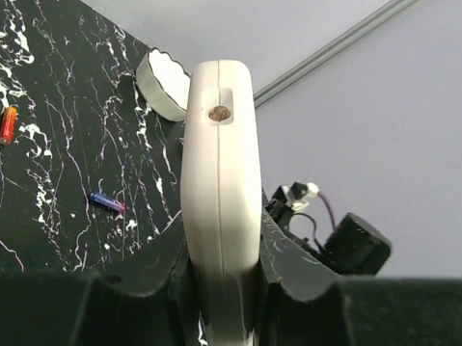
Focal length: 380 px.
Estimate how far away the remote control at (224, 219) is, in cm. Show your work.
True span ≈ 1.6 cm
Edge pixels: (183, 219), (260, 219)
Span in the image = 260 - 183 = 77 px
Distance from the camera = focal length × true span / span in the image = 380 × 1.6 / 77 = 7.9 cm
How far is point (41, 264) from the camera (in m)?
0.326
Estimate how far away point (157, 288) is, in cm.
6.8
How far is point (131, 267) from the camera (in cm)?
8.4
